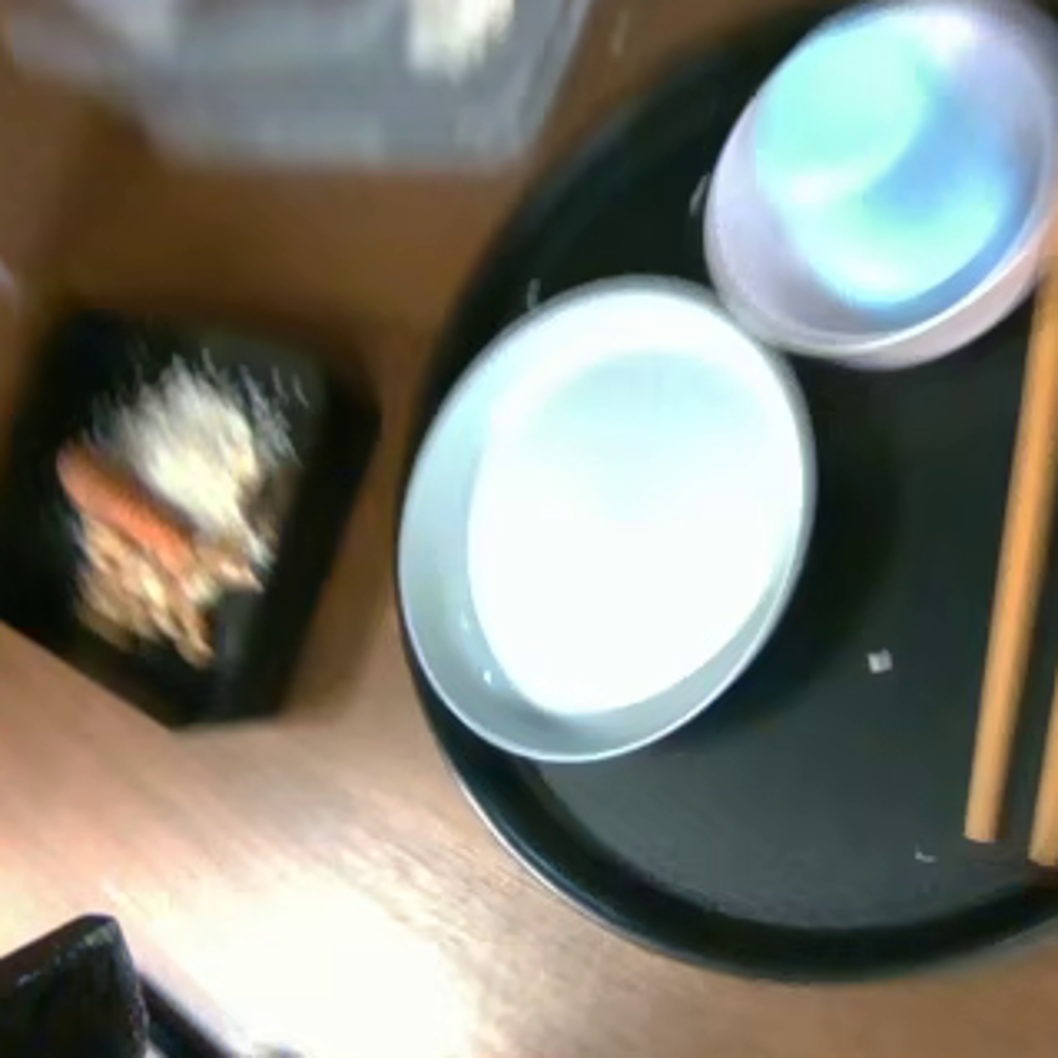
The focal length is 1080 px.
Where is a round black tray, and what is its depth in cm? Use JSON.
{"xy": [757, 840], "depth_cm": 37.6}
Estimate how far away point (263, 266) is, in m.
0.599
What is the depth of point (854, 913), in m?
0.353
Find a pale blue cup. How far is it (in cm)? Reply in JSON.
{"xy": [890, 174], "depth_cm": 35.2}
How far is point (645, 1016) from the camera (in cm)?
38.9
